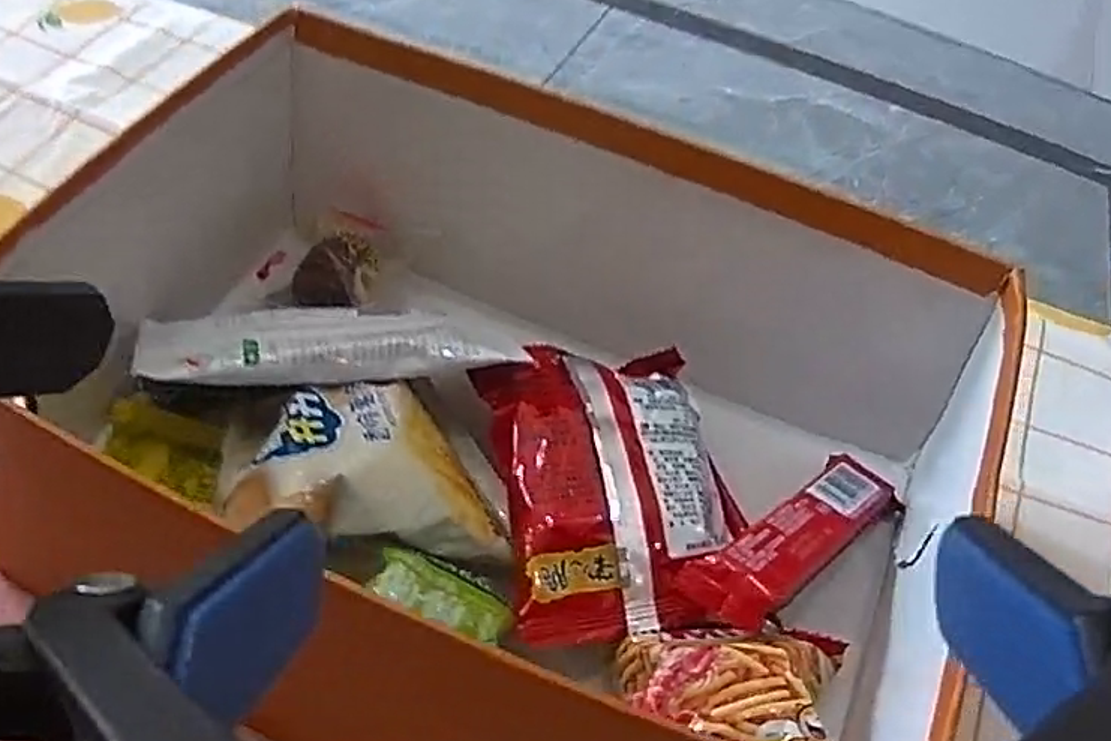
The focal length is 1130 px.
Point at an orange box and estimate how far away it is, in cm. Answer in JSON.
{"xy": [828, 324], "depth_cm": 40.8}
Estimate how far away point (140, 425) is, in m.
0.371
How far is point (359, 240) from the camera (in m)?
0.439
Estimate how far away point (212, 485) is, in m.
0.350
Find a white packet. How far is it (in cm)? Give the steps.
Pixel: (261, 344)
Edges: (137, 347), (516, 347)
Span in the image = 516 - 137 = 379 px
Real span ~ 13.2 cm
Distance = focal length * real span / span in the image = 1130 * 13.2 / 379 = 39.4 cm
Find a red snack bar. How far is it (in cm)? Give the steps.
Pixel: (603, 459)
Edges: (509, 505), (712, 469)
Span in the image = sqrt((712 - 509)**2 + (505 - 469)**2) = 206 px
Real span ~ 6.8 cm
Distance = focal length * real span / span in the image = 1130 * 6.8 / 206 = 37.3 cm
